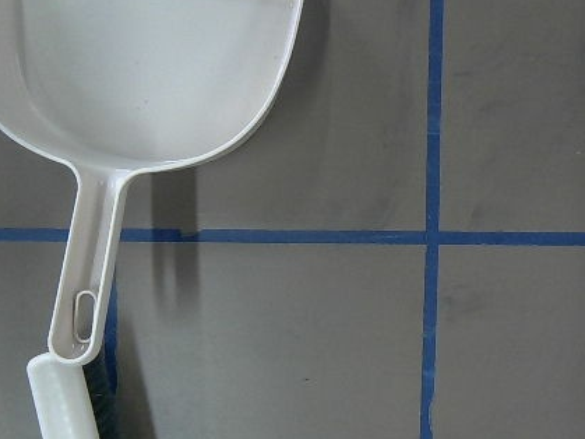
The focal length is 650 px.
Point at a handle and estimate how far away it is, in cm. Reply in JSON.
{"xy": [87, 270], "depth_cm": 43.0}
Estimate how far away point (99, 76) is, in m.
0.484
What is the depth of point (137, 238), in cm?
49.4
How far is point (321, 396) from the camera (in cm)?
49.8
